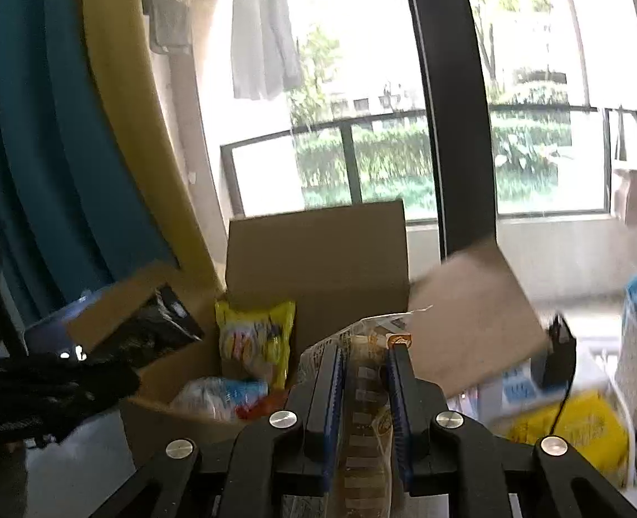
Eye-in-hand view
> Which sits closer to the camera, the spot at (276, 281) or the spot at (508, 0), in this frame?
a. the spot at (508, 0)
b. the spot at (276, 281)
b
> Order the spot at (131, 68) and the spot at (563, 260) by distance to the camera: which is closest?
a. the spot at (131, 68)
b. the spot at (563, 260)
a
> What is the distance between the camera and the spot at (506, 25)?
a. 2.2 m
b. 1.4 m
b
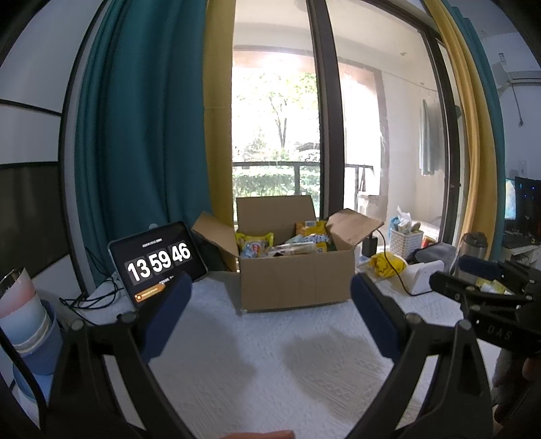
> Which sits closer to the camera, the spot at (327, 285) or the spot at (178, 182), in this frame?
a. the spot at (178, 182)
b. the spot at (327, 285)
b
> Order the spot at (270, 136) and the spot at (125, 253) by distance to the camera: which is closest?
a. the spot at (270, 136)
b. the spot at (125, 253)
b
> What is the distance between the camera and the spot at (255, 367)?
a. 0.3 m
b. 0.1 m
a
